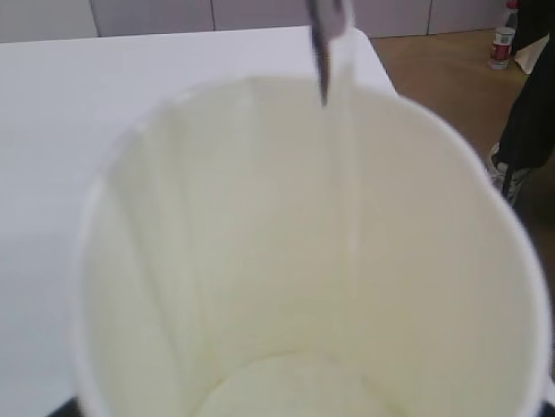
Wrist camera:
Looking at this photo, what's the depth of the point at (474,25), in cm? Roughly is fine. 193
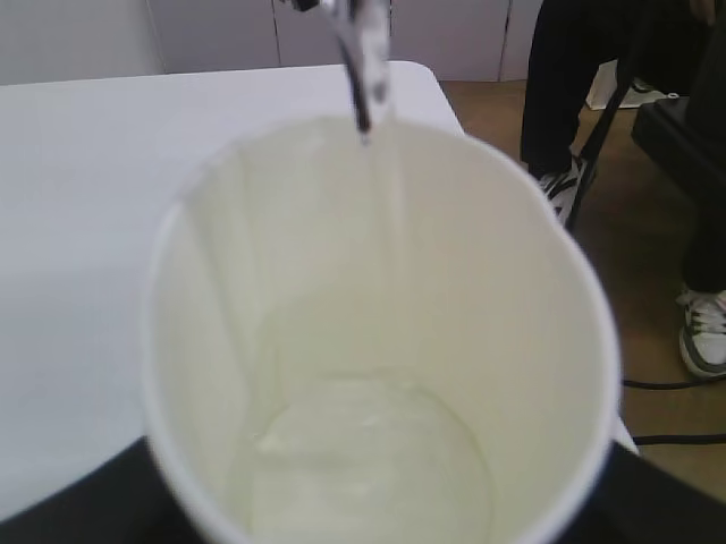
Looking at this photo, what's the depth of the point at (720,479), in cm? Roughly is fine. 90
